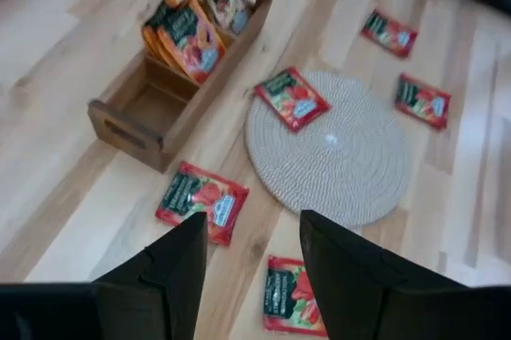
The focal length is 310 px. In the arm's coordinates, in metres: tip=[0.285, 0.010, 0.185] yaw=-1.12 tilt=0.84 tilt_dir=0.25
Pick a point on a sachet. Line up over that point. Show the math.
Sachet: at (203, 200)
Where the gripper would land: (193, 286)
Gap right in the image ≈ 0.005 m
Gap up in the image ≈ 0.079 m
Image right, in the arm's axes = (cos(yaw), sin(yaw)) = (cos(-1.12), sin(-1.12)) = (0.436, -0.900)
Image up, in the arm's axes = (-sin(yaw), cos(yaw)) = (0.900, 0.436)
Move = gap right · image right + gap up · image up = 0.005 · (0.436, -0.900) + 0.079 · (0.900, 0.436) = (0.073, 0.030) m
Target = tip + move = (0.285, 0.010) + (0.073, 0.030) = (0.358, 0.040) m
Length of the move = √(0.073² + 0.030²) = 0.079 m
Lined up before moving (within 0.02 m)? 0.079 ≥ 0.02, so no
